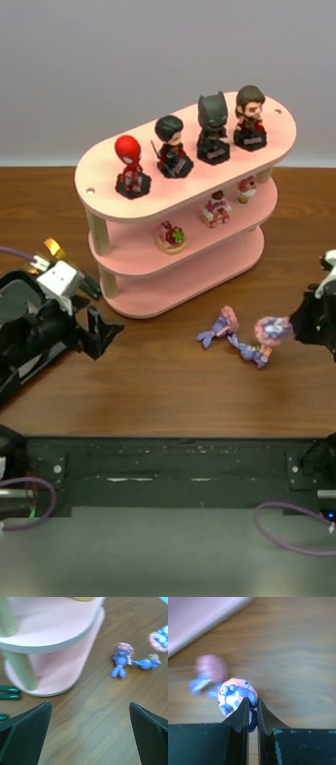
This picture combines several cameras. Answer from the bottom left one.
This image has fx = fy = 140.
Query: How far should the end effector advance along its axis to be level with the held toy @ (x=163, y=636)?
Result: 22.9 cm
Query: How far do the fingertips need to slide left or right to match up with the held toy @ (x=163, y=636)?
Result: Right: 17.5 cm
